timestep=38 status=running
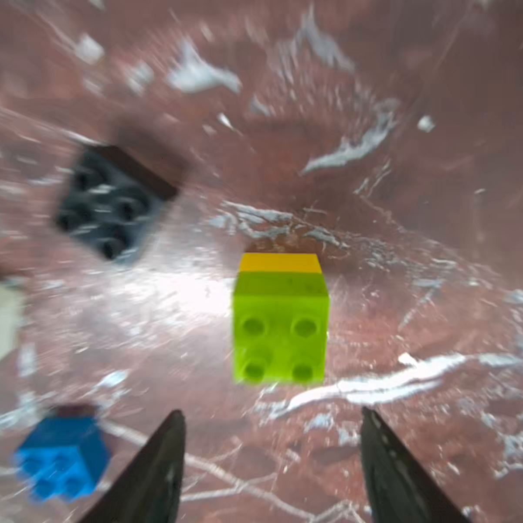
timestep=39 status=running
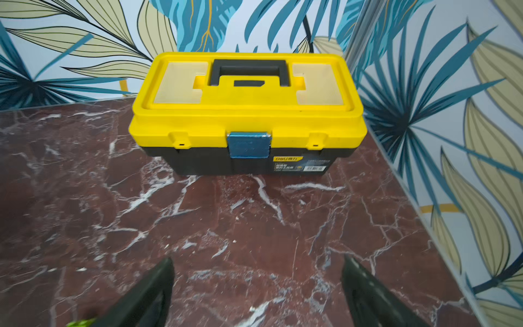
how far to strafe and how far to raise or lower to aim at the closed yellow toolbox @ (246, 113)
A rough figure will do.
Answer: left 2 centimetres, then up 3 centimetres
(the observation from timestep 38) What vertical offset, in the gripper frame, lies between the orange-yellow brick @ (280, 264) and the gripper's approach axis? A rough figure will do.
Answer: up 3 centimetres
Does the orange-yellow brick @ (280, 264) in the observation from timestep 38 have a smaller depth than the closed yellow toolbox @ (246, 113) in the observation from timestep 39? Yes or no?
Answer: yes
